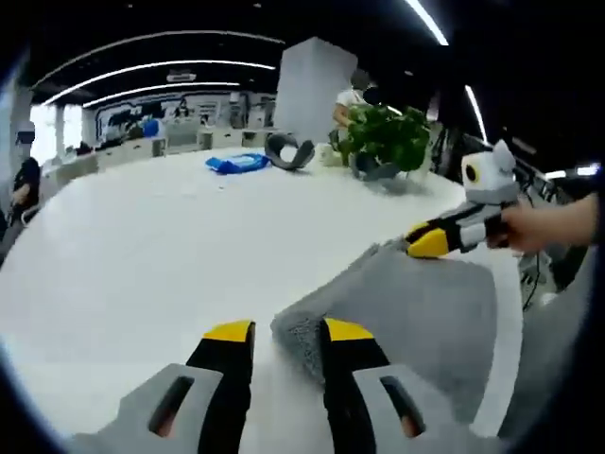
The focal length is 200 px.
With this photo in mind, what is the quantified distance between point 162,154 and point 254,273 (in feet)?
8.71

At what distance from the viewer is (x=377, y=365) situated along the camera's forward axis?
62 millimetres

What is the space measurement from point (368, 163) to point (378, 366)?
63.3 cm

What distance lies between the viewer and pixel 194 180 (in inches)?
17.84

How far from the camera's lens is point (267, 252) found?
240 millimetres

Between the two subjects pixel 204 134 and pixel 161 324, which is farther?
pixel 204 134

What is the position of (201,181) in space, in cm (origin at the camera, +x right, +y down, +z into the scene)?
(-23.4, -12.2, 45.0)

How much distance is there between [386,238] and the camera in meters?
0.30

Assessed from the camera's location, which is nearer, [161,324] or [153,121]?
[161,324]

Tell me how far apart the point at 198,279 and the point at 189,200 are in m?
0.22

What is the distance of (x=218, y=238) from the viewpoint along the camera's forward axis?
252mm

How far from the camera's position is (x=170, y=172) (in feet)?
1.69

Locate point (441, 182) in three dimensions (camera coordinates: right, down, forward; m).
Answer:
(0.877, -0.289, 0.945)

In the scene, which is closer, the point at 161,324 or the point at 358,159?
the point at 161,324

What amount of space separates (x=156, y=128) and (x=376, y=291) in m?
3.50

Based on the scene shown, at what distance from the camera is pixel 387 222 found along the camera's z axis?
349 millimetres

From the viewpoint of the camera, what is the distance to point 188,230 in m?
0.26

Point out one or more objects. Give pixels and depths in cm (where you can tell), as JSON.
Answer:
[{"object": "white table", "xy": [143, 246], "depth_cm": 21.4}, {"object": "blue pack", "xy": [237, 162], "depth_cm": 54.6}, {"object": "grey towel", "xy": [417, 312]}, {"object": "potted plant", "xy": [382, 136], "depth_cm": 54.4}]
